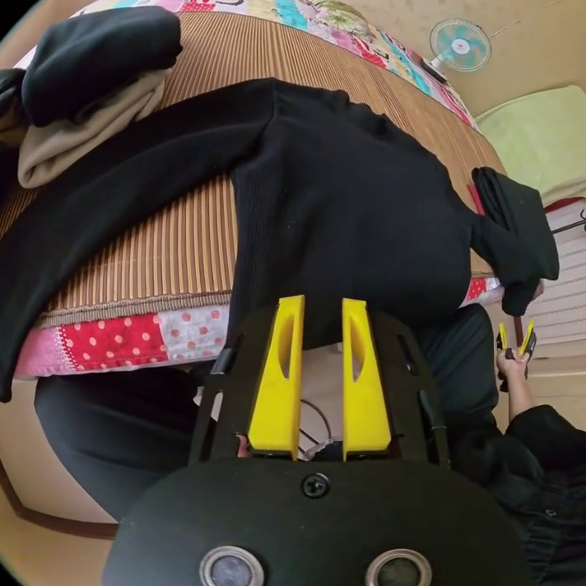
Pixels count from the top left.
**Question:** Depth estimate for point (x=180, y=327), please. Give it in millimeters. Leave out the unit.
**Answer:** 227

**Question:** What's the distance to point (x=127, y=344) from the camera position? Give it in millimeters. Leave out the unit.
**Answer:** 209

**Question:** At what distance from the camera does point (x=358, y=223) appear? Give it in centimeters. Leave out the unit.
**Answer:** 29.9

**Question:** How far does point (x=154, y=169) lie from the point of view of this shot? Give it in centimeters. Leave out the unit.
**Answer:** 20.9

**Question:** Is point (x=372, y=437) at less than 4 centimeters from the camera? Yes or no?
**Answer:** No

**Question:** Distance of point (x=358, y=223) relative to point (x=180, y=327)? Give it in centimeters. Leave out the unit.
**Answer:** 25.2

